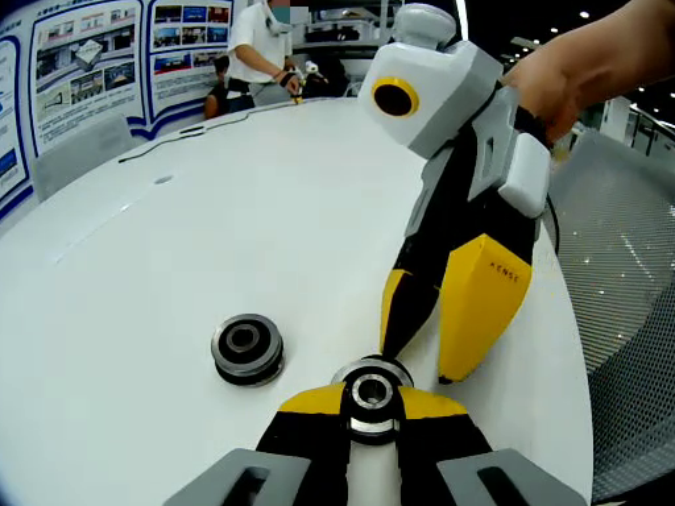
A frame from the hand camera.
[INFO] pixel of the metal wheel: [372, 390]
